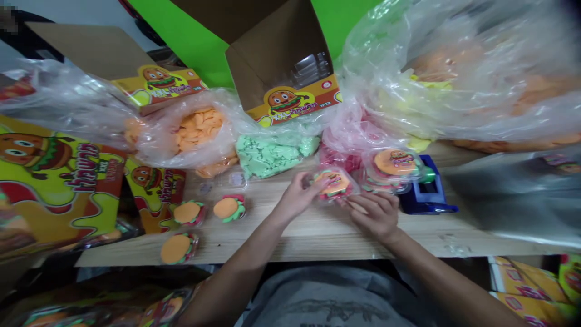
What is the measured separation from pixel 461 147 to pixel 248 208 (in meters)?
0.575

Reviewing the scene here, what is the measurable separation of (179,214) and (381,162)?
46.0 cm

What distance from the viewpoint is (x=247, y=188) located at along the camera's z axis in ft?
1.275

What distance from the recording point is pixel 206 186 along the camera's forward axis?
0.406m

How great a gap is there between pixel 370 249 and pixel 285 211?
0.214m

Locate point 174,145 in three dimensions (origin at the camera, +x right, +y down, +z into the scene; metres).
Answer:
(-0.358, -0.067, 0.429)

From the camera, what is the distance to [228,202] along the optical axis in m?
0.329

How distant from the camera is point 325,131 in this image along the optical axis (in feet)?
1.064

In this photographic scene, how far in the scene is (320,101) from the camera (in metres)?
0.276

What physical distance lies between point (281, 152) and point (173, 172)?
32.1 centimetres

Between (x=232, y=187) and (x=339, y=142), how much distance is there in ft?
1.044

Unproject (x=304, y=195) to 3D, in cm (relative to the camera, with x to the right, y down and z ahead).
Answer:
(1.7, 6.9, 22.6)

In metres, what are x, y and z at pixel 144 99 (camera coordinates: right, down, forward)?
(-0.369, -0.205, 0.352)

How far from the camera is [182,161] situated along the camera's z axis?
31.7 cm

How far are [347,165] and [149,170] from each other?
1.569ft

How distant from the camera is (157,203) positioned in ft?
1.084

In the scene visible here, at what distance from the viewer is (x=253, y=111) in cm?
30.0

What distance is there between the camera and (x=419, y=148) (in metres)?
0.359
